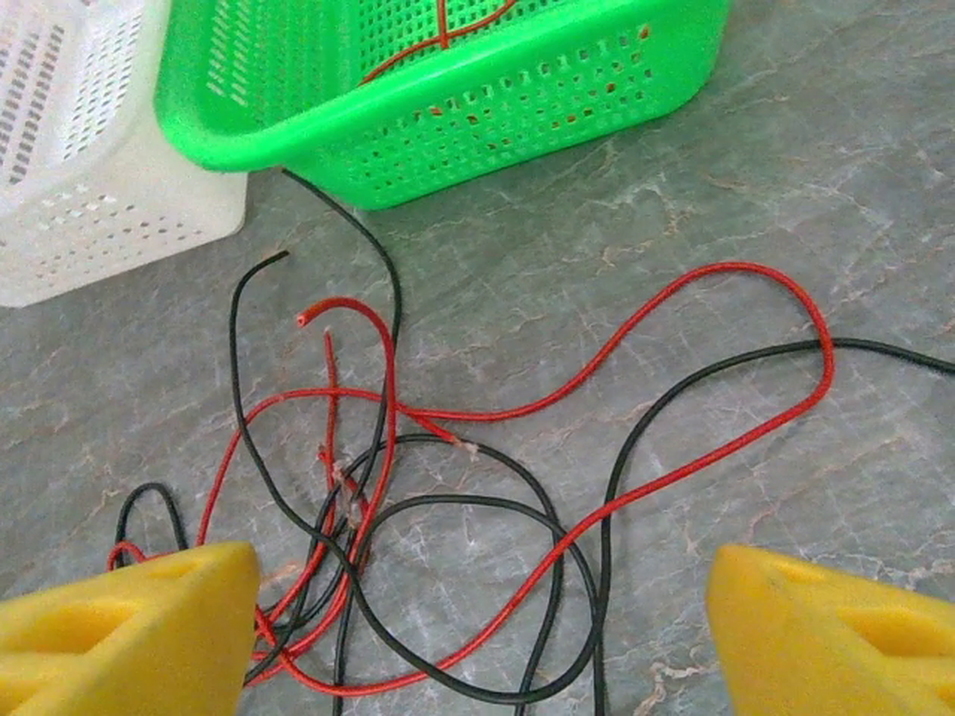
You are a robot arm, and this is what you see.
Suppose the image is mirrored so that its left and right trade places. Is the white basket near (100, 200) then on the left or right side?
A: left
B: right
B: right
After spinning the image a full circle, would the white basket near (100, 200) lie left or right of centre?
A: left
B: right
A: left
